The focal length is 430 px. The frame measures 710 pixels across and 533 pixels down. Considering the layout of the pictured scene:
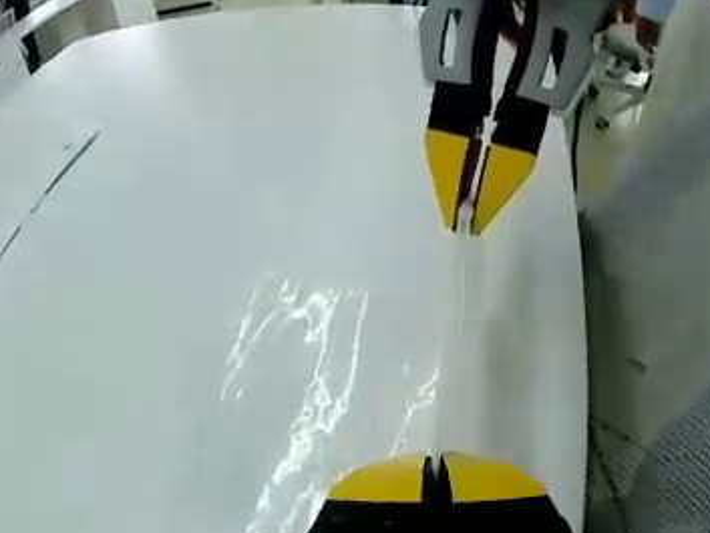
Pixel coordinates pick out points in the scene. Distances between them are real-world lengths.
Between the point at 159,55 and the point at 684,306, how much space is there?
817mm

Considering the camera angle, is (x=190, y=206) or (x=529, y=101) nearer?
(x=529, y=101)

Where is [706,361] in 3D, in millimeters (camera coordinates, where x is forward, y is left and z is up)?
(173, -192, -55)

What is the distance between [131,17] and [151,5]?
276 millimetres

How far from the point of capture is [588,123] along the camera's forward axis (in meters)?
1.653

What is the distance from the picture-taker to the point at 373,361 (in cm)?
25.5

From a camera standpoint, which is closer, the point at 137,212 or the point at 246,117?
the point at 137,212

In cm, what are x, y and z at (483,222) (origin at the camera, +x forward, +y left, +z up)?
(18.5, -5.7, 2.0)

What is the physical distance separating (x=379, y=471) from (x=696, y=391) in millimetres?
197

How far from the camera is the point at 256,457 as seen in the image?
0.224 metres

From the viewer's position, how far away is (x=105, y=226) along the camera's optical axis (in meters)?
0.363

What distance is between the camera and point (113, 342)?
281 millimetres

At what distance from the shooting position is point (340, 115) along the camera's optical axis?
1.409ft

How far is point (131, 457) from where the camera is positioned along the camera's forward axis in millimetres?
227

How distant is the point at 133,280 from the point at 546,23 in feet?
1.084

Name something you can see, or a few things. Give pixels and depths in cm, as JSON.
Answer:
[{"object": "table", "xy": [75, 375], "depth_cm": 26.6}, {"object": "bag", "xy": [318, 375], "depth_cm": 25.3}]

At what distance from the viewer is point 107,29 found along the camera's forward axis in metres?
2.296

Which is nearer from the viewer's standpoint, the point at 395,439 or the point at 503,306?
the point at 395,439
